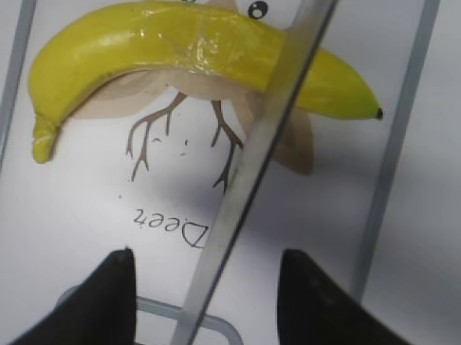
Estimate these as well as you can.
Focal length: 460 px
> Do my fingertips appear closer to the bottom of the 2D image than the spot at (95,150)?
yes
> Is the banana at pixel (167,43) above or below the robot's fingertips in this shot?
above
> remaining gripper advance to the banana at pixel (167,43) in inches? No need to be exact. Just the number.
5
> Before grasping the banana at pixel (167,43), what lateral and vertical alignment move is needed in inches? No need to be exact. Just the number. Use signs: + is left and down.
(1, -2)
